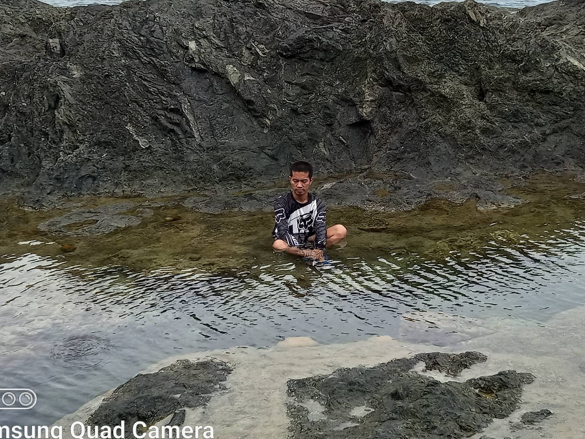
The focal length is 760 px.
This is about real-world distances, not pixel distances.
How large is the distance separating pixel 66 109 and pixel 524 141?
543 cm

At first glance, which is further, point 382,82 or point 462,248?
point 382,82

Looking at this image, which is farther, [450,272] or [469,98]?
[469,98]

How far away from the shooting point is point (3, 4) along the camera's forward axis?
1103 centimetres

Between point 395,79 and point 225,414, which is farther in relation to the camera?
point 395,79

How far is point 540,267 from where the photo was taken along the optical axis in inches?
255

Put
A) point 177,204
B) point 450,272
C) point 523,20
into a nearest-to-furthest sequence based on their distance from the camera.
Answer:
1. point 450,272
2. point 177,204
3. point 523,20

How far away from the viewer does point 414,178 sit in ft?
28.3

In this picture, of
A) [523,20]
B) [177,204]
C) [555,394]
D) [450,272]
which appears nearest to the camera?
[555,394]

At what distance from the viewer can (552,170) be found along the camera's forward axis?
28.4 feet

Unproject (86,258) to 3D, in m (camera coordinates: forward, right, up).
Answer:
(7.08, -1.90, -0.36)

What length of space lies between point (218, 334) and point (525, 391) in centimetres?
228

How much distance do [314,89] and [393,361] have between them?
16.8 feet

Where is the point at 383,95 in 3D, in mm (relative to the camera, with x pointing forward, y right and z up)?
(9298, 1130, 1540)

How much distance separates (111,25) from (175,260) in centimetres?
389

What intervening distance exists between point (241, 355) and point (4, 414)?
1549 mm

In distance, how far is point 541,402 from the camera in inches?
175

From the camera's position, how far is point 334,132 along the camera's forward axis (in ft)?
30.5

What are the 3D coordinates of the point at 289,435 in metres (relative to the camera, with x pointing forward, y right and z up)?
(4.28, -0.02, -1.21)

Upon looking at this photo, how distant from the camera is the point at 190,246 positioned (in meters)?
7.28

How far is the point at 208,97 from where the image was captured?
9289 mm

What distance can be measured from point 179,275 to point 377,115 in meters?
3.75

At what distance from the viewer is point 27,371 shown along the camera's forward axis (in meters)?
5.30
